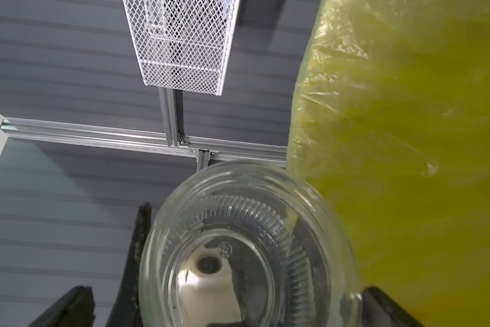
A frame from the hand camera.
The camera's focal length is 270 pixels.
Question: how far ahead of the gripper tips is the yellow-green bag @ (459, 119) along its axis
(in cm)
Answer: Roughly 12.0 centimeters.

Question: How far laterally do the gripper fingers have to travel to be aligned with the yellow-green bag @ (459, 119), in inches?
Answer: Estimate: 6.4 inches right.

